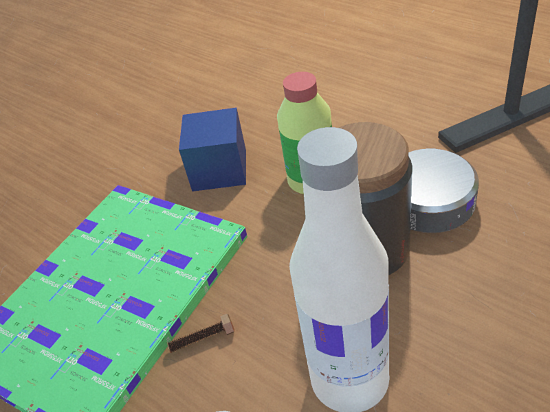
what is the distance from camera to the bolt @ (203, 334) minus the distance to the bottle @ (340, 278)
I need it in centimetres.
About 15.9 centimetres.
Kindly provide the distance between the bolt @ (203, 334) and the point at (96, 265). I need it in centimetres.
About 13.3 centimetres.
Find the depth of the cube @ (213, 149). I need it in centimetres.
About 60.4 centimetres.
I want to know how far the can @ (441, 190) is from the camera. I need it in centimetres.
About 54.7 centimetres.
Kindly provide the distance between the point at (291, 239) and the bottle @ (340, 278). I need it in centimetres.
About 23.2 centimetres.
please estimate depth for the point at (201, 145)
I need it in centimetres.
About 60.3 centimetres.
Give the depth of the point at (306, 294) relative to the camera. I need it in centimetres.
About 36.0 centimetres.
